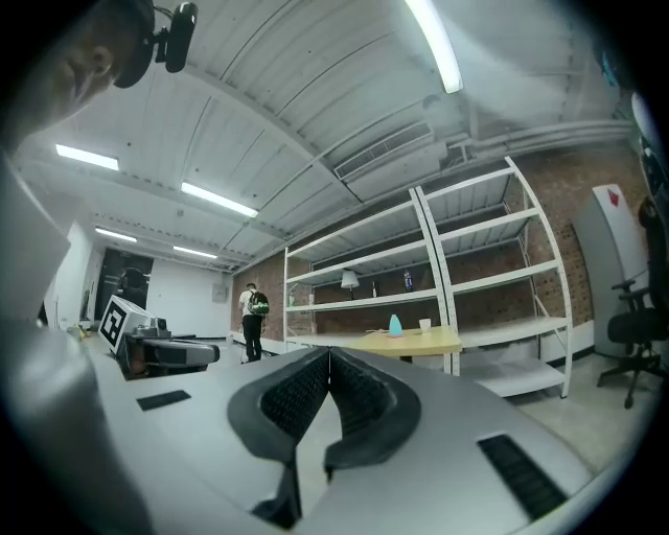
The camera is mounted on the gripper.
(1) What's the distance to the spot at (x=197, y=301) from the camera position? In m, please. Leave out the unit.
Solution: 4.659
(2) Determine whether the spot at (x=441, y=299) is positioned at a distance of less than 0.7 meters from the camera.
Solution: No.
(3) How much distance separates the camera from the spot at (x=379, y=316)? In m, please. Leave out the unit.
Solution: 1.970
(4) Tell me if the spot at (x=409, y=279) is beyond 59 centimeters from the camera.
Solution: Yes.
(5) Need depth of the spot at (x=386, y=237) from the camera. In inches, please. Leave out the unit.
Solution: 79.6
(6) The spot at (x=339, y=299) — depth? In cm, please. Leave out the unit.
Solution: 245.0
